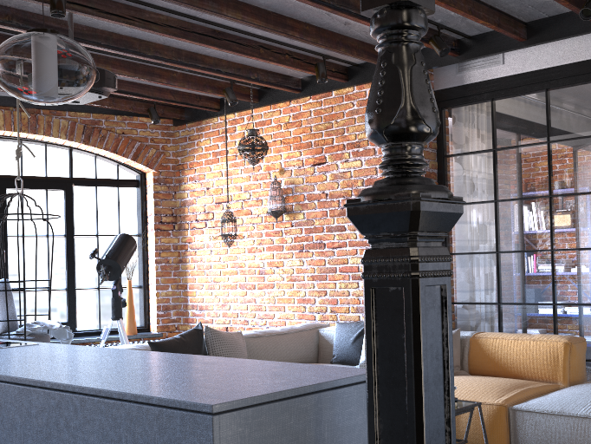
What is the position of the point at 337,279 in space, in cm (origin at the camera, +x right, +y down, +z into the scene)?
(35, 48, 632)

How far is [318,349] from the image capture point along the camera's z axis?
235 inches

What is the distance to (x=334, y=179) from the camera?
6378 millimetres

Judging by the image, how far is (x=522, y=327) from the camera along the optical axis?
5.40 m

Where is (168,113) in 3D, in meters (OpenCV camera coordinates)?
(-1.22, -1.04, 7.49)

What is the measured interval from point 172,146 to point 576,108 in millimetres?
4079

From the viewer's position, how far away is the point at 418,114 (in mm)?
1647

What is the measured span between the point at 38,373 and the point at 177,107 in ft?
18.3

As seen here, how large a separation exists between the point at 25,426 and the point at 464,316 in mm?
4134

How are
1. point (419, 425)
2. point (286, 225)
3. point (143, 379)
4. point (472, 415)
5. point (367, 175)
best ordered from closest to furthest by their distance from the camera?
point (419, 425), point (143, 379), point (472, 415), point (367, 175), point (286, 225)

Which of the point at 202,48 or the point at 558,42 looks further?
the point at 202,48

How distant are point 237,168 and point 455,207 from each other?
559 centimetres

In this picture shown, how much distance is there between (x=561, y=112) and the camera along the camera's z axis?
527 cm

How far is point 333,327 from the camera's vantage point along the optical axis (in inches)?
237

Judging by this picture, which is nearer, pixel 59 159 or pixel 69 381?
pixel 69 381

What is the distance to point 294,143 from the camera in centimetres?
670

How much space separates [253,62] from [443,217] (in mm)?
4631

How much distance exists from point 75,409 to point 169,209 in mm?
5850

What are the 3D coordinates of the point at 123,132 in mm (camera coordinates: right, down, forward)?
(-1664, -866, 7556)

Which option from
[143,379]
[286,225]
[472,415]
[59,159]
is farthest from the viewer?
[59,159]

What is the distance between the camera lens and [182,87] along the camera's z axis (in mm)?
6307

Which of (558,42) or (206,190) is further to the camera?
(206,190)

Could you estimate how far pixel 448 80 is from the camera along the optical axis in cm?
585
